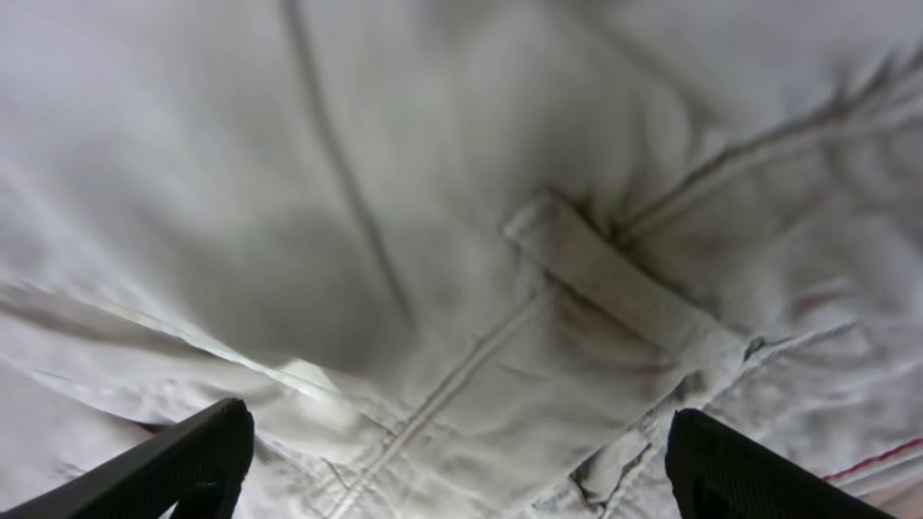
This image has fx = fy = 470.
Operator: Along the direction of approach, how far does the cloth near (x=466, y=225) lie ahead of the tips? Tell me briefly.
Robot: 1.3 inches ahead.
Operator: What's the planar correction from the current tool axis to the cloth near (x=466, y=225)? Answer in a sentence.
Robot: Jog 0.1 inches to the right and 1.2 inches up.
